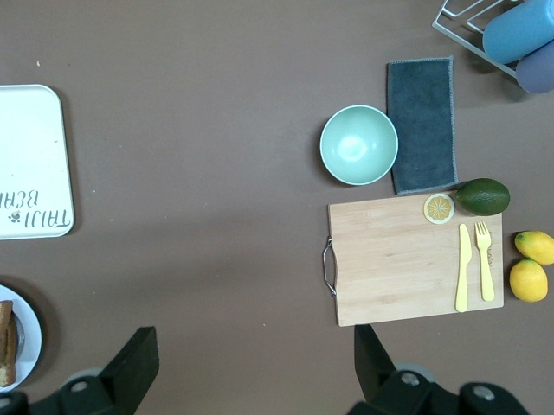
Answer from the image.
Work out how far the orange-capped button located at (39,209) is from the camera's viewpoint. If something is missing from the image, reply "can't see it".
can't see it
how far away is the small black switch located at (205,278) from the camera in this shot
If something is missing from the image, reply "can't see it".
can't see it
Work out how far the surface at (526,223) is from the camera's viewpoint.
64.0cm.
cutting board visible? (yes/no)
Yes.
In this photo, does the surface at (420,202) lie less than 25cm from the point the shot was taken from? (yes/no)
No.
